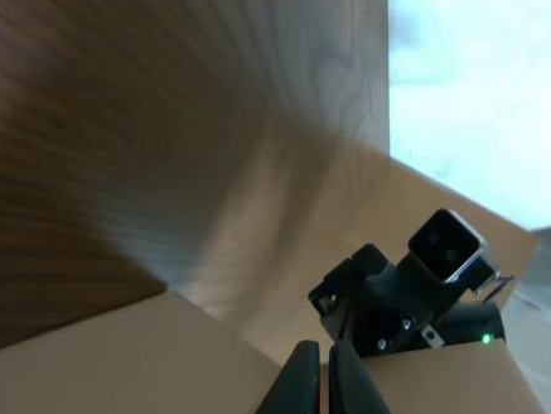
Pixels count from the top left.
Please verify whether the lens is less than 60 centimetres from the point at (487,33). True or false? true
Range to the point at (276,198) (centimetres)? around 41 centimetres
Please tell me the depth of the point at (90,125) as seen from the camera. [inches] around 7 inches
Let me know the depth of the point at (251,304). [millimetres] around 550 millimetres
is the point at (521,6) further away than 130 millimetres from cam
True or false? true
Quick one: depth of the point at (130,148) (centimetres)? around 19 centimetres
